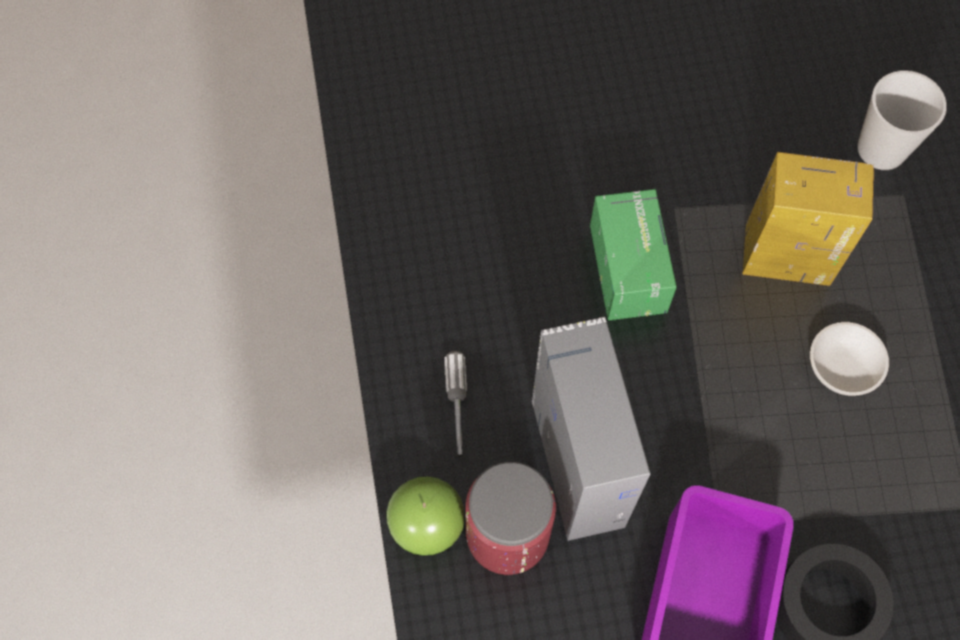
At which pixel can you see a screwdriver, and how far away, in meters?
[456, 388], 1.370 meters

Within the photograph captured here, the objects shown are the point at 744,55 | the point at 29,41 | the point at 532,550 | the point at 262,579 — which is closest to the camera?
the point at 532,550

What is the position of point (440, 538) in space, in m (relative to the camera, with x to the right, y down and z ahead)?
(-0.040, 0.220, 1.268)

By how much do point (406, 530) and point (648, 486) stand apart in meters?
0.270

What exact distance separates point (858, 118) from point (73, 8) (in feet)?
6.057

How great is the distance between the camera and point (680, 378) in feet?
4.584

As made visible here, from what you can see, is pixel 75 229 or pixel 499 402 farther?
pixel 75 229

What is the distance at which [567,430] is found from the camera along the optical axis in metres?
1.158

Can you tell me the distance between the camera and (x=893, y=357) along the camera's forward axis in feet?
4.616

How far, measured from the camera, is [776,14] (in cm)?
158.4

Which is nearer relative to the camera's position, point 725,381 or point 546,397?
point 546,397

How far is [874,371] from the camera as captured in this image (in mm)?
1388

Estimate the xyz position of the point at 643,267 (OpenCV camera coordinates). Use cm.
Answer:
(17.7, -5.7, 136.8)

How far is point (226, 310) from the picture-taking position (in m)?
2.456

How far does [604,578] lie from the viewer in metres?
1.312

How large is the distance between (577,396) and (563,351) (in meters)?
0.046

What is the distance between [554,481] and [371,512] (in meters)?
1.025

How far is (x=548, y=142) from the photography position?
59.52 inches
